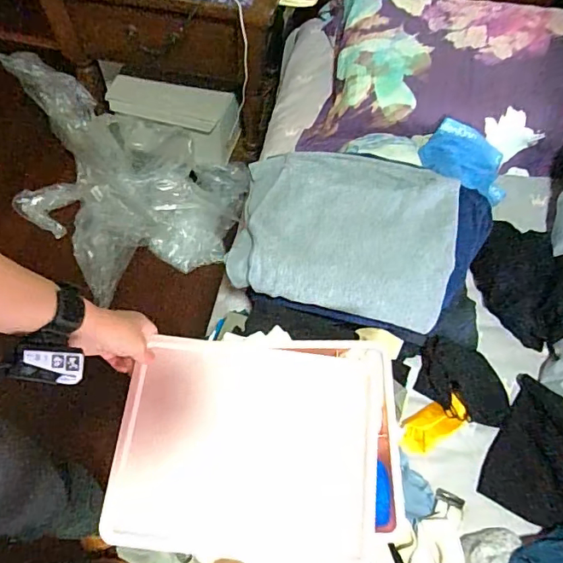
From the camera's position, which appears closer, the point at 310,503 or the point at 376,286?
the point at 310,503

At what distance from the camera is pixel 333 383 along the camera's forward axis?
636 mm

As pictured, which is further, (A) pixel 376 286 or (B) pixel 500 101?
(B) pixel 500 101

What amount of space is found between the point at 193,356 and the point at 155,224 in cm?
85.3

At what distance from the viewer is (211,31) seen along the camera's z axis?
3.712 ft

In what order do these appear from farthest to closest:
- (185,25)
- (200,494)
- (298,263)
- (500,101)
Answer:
1. (185,25)
2. (500,101)
3. (298,263)
4. (200,494)

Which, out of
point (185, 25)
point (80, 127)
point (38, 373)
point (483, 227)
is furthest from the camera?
point (80, 127)

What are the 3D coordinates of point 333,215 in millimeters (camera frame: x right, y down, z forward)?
(76, -98, 726)

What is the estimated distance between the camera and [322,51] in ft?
3.663

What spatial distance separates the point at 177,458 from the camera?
1.959ft

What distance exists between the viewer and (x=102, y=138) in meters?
1.438

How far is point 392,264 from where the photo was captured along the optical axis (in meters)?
0.696

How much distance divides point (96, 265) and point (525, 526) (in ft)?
4.027

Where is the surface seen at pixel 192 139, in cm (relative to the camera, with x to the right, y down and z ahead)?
(-25.4, -40.4, 138.4)

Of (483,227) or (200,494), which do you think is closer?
(200,494)

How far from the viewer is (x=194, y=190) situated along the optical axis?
4.784ft

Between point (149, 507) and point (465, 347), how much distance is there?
1.794 feet

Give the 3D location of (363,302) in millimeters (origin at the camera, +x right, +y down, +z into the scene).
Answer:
(114, 29, 684)

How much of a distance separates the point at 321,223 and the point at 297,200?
0.192 feet

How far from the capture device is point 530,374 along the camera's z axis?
32.43 inches

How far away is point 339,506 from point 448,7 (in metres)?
0.987

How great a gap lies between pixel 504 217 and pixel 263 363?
0.596m

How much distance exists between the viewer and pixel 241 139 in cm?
149.4
